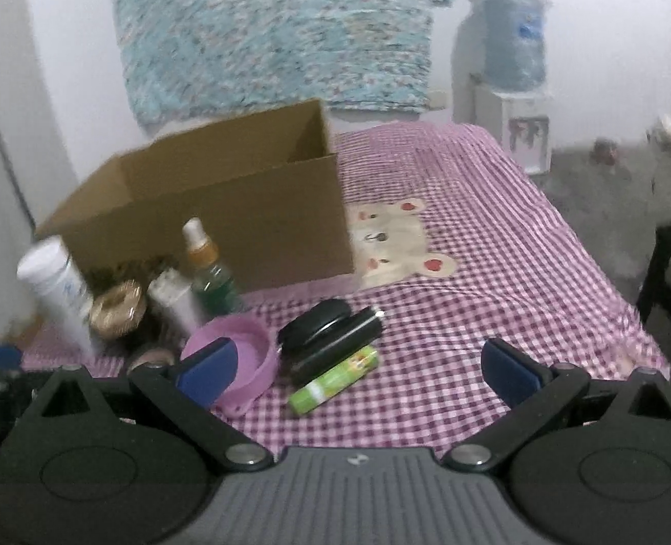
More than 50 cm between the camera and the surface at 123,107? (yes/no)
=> yes
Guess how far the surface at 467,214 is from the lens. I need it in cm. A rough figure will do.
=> 39 cm
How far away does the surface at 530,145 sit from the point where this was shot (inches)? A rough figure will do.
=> 51 in
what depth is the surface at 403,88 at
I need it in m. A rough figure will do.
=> 1.39 m
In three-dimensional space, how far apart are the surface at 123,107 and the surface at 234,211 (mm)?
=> 1300 mm
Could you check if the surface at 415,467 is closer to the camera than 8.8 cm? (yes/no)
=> yes
